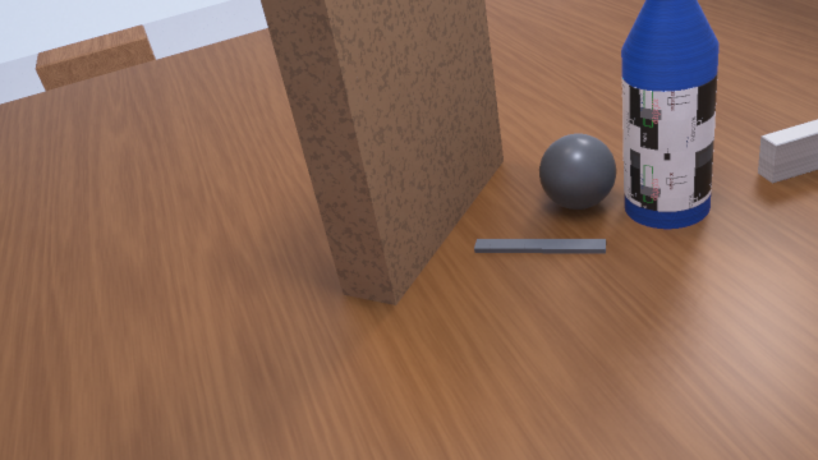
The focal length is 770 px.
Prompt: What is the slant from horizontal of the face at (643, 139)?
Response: 90 degrees

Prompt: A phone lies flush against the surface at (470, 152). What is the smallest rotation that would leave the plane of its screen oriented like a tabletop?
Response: 90 degrees

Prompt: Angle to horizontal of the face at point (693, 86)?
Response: 89 degrees

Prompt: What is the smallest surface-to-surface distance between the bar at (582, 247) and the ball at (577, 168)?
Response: 30 mm

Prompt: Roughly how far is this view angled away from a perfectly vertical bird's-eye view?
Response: 57 degrees

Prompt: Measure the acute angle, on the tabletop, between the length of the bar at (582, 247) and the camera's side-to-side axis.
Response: 14 degrees

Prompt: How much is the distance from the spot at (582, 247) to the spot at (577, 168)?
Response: 57 mm

